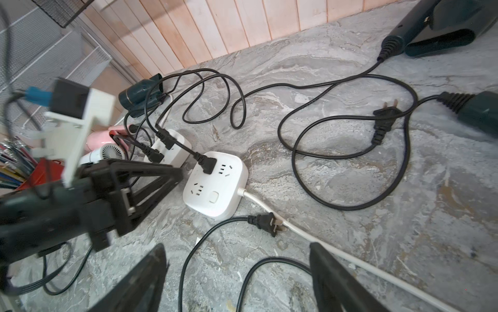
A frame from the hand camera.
measured fingertip distance to the black plug at (267, 222): 5.3 in.
measured fingertip distance to the white power strip at (211, 196): 7.2 in.
